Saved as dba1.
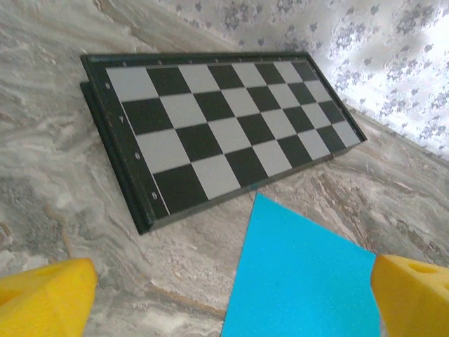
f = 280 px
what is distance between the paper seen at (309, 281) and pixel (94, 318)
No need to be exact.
Roughly 22 cm in a straight line.

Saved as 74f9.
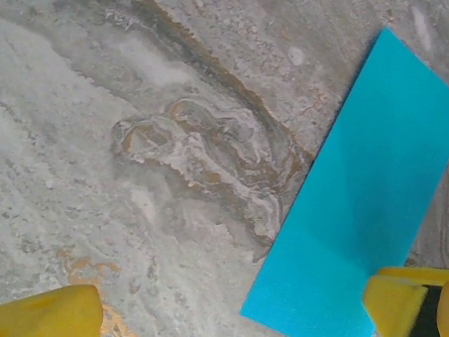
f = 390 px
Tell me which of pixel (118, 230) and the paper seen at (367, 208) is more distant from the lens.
The paper seen at (367, 208) is the farther one.

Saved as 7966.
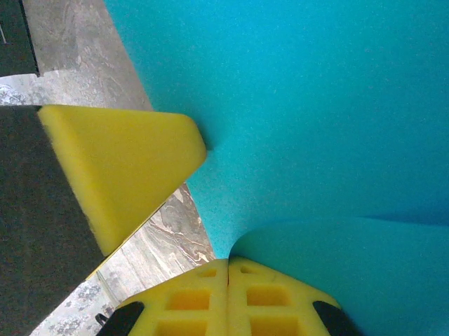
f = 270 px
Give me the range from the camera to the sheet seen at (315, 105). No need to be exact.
Looks like 5 cm.

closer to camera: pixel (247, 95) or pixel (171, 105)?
Pixel (247, 95).

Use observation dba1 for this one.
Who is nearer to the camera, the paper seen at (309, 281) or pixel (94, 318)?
Pixel (94, 318) sits closer.

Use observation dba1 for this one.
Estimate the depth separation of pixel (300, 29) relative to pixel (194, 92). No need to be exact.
Approximately 12 cm.

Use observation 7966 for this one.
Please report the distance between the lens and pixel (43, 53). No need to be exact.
Roughly 24 cm.

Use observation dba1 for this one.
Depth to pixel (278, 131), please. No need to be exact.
The depth is 34 cm.

